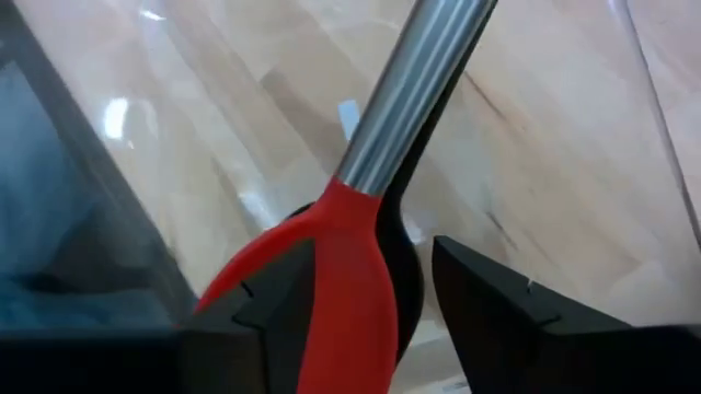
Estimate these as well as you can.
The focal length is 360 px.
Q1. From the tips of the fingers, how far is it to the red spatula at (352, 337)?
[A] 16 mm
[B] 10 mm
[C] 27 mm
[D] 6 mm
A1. [C] 27 mm

